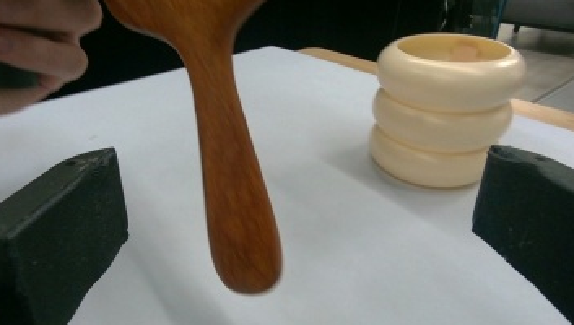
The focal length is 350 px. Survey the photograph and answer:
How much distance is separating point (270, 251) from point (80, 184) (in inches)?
3.25

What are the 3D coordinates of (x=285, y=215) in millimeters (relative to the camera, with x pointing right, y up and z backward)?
(-1, -39, -262)

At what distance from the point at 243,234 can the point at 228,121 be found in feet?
0.145

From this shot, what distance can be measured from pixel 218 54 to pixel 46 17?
110 millimetres

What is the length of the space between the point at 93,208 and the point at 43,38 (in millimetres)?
152

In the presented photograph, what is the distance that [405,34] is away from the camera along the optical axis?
4.915ft

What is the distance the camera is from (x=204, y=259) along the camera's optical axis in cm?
22.7

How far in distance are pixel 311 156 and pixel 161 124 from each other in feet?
0.594

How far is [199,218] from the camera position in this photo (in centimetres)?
26.0

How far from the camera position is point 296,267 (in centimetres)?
22.1

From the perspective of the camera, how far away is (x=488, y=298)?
7.85 inches

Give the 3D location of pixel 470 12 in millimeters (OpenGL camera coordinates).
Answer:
(739, 607, -1448)

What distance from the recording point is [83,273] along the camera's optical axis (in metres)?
0.071

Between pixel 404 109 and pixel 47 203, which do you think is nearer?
pixel 47 203

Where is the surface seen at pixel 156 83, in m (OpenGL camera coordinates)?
(-0.189, 0.114, -0.506)

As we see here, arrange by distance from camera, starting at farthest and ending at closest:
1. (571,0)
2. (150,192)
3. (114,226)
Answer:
(571,0), (150,192), (114,226)

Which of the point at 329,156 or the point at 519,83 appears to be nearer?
the point at 519,83

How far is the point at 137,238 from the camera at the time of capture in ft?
0.801

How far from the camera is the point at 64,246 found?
2.58 inches

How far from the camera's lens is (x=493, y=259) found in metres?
0.223

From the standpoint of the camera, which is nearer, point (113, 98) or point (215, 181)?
point (215, 181)

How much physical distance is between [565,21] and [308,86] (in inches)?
130.12

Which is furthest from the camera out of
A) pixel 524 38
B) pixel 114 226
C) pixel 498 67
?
pixel 524 38
